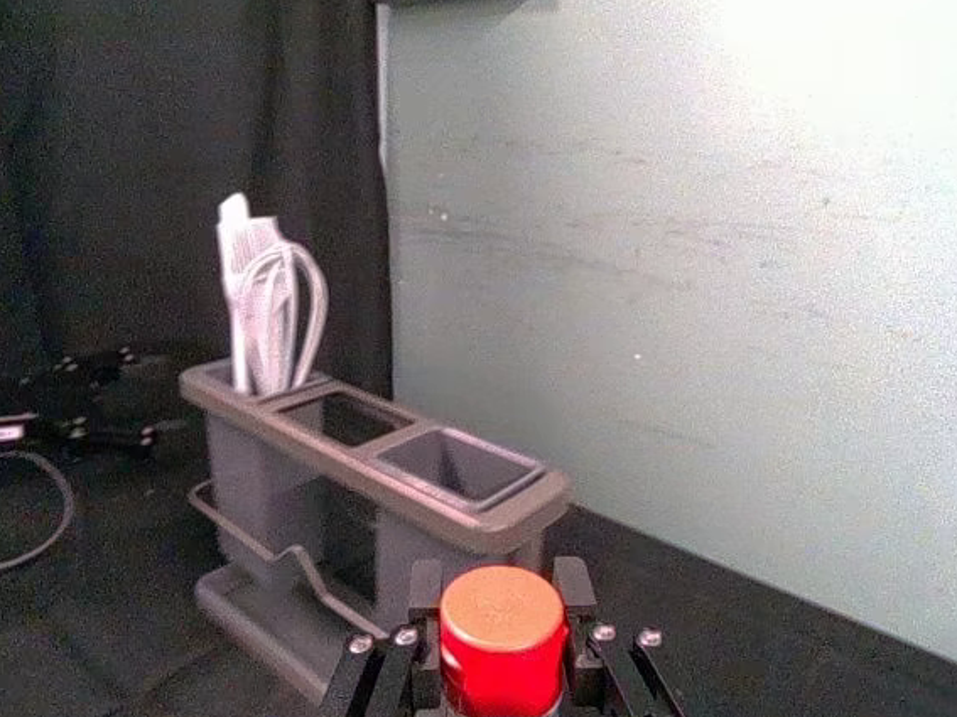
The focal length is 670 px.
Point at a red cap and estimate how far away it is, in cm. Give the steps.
Position in the image: (500, 635)
Endpoints: (439, 643), (566, 643)
Size in the image = 566 - 439 = 127 px
True size ≈ 2.5 cm
Distance from the camera = focal length * true size / size in the image = 670 * 2.5 / 127 = 13.2 cm
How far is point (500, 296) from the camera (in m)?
0.96
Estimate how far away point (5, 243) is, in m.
0.79
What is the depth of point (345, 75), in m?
0.96
